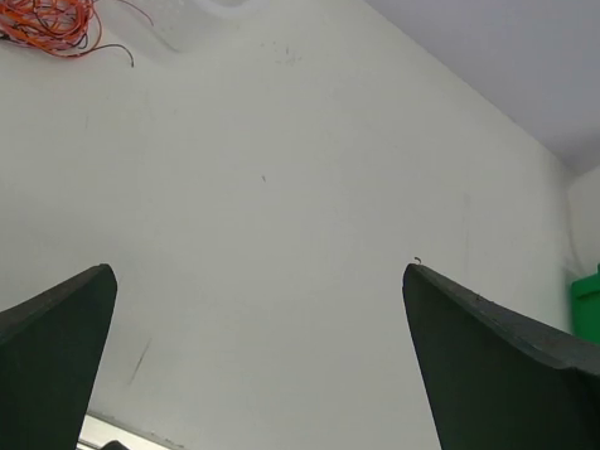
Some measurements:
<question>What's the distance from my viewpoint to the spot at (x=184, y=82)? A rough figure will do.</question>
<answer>approximately 52 cm</answer>
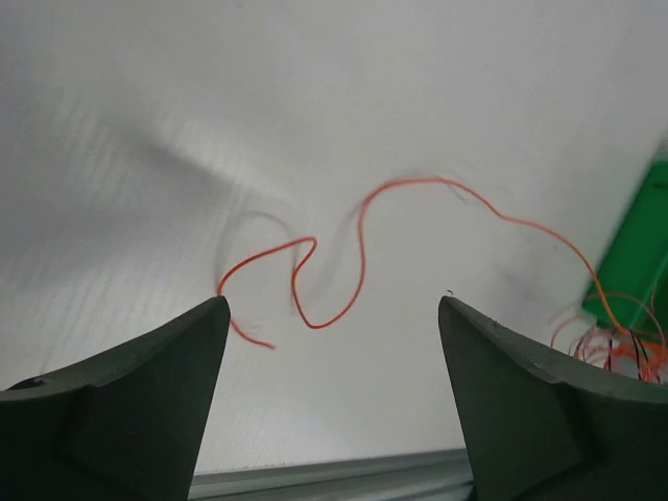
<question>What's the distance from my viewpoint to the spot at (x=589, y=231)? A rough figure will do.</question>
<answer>approximately 46 cm</answer>
